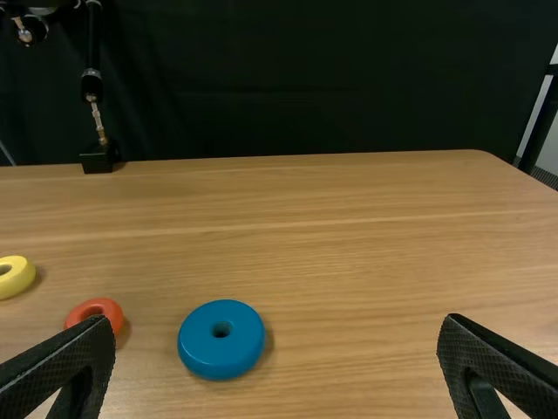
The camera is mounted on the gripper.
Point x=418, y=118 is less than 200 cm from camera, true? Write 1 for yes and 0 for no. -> 1
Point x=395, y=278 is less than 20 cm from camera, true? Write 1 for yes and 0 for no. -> 0
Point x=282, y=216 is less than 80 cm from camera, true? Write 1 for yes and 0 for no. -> 1
